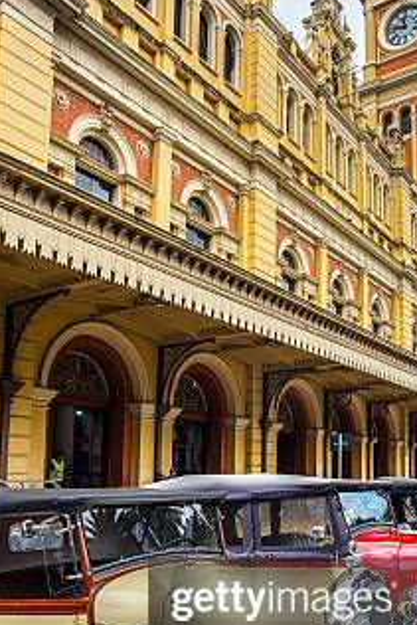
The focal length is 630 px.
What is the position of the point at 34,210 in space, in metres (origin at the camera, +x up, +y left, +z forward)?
(1.24, 2.20, 8.49)

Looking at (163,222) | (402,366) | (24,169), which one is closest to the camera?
(24,169)

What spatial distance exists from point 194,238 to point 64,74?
4.81m

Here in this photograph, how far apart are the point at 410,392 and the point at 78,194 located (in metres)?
14.3

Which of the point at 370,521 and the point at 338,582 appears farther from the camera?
the point at 370,521

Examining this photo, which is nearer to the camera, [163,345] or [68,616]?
[68,616]

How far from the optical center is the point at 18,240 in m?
8.20

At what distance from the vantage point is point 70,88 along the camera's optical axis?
13405mm

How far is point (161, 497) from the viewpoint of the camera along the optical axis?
8.71ft

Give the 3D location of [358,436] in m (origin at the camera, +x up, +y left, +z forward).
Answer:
(-4.28, -5.20, 21.29)

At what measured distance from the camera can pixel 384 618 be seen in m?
2.73

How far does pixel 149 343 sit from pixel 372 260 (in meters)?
14.2

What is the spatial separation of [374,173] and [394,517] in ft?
80.0

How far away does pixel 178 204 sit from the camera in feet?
50.8

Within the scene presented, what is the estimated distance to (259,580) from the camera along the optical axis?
2.64 metres

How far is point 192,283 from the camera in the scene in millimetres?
10773

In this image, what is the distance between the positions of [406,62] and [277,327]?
3371 centimetres

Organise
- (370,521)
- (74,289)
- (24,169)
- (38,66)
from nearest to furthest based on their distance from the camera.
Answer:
(370,521) < (24,169) < (74,289) < (38,66)

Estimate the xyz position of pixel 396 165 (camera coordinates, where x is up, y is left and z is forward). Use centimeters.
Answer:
(648, -850, 2958)

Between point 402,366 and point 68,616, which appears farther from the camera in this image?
point 402,366

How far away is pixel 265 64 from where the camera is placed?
1992 centimetres

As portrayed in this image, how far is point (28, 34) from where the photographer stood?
1223 centimetres

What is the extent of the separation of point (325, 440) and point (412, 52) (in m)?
30.5
